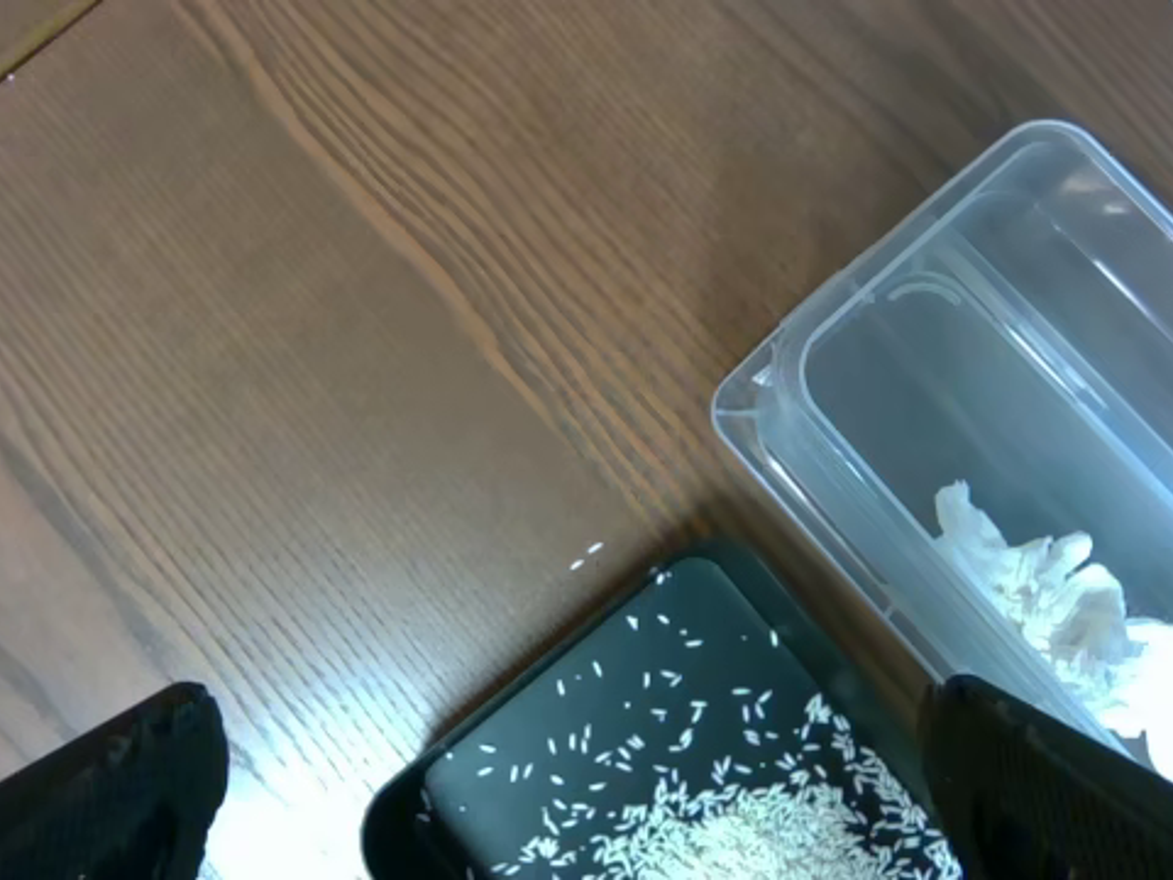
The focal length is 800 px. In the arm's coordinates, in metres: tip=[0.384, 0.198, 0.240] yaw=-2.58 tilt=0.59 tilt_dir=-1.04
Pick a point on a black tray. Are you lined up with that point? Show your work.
Black tray: pixel (705, 624)
Going straight down, the gripper lands at: (551, 593)
Error right in the picture ~ 0.064 m
Error up in the picture ~ -0.012 m
Picture right, in the arm's axes = (cos(yaw), sin(yaw)) = (cos(-2.58), sin(-2.58)) = (-0.846, -0.533)
Picture up, in the arm's axes = (-sin(yaw), cos(yaw)) = (0.533, -0.846)
Move = error right * picture right + error up * picture up = 0.064 * (-0.846, -0.533) + (-0.012) * (0.533, -0.846) = (-0.061, -0.024) m
Goal = tip + move = (0.384, 0.198) + (-0.061, -0.024) = (0.323, 0.174) m
Distance to move = sqrt((-0.061)**2 + (-0.024)**2) = 0.066 m
Lined up (within 0.02 m)? 0.066 >= 0.02, so no
